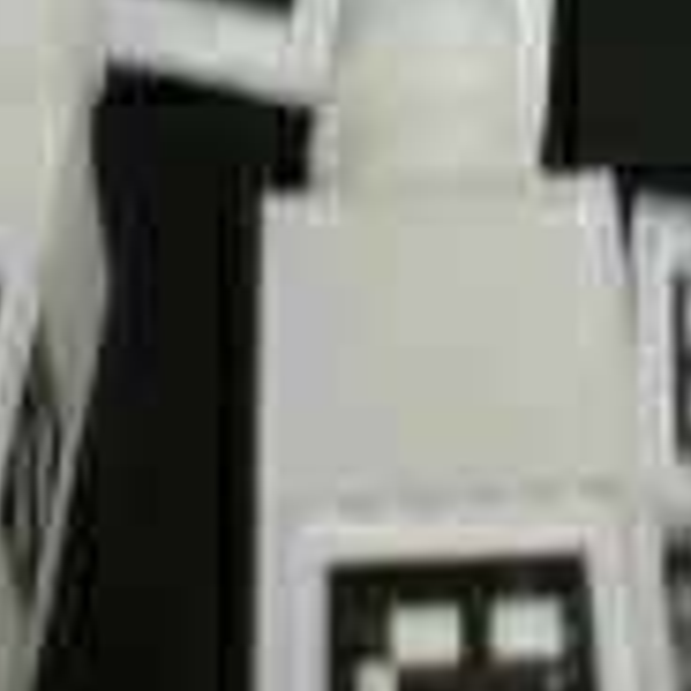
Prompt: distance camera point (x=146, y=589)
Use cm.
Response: approx. 18.9 centimeters

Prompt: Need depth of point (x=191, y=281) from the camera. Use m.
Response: approx. 0.207 meters

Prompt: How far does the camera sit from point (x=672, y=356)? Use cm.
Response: approx. 16.8 centimeters

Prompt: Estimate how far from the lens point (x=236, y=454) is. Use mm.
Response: approx. 196 millimeters

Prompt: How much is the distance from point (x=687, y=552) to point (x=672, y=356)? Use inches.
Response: approx. 0.6 inches

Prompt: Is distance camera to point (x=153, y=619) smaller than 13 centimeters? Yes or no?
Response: no

